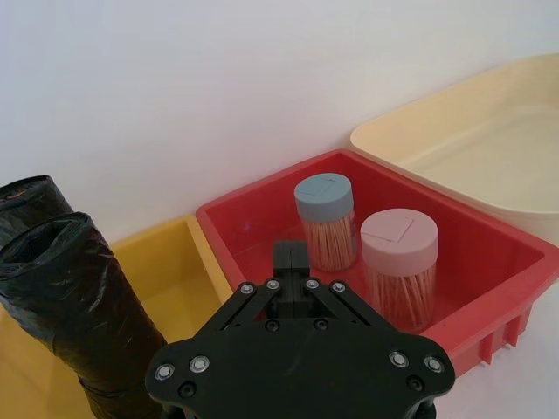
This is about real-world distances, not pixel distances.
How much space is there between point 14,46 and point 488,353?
391 mm

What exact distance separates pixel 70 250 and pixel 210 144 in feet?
0.693

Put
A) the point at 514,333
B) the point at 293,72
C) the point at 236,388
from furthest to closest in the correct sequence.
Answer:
the point at 293,72 → the point at 514,333 → the point at 236,388

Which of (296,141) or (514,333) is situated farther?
(296,141)

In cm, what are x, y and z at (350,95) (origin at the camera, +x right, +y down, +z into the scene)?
(7.9, -12.3, 39.0)

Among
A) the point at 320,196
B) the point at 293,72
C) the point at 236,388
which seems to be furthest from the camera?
the point at 293,72

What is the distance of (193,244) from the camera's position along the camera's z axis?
0.335 m

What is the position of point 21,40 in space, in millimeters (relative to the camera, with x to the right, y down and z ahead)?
(-196, -123, 257)

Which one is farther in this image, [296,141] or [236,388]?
[296,141]

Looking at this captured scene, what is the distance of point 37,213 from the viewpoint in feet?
0.672

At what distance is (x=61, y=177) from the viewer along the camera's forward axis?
292 mm

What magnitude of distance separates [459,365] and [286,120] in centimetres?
26.9

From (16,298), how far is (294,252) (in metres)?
0.120

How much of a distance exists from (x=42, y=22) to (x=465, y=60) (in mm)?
464

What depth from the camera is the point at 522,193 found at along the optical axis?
354 mm

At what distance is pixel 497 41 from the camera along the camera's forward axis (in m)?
0.458

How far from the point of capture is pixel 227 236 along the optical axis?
0.354m

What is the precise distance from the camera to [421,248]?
21.0cm

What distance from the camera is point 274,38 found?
1.096 ft

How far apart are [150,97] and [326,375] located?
0.944 feet

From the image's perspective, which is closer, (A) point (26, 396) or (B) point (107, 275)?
(B) point (107, 275)

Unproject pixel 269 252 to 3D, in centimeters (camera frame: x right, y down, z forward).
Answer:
(-1.2, 5.1, 36.0)

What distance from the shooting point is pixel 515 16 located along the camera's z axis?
0.457 m
